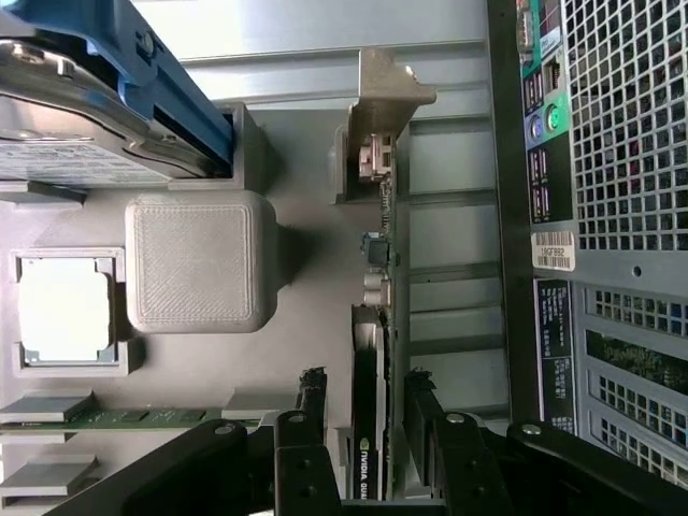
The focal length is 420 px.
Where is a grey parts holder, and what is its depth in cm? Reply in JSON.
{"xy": [201, 247], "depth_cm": 8.3}
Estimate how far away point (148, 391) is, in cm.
22.4
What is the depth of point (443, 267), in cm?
23.0
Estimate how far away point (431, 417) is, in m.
0.109
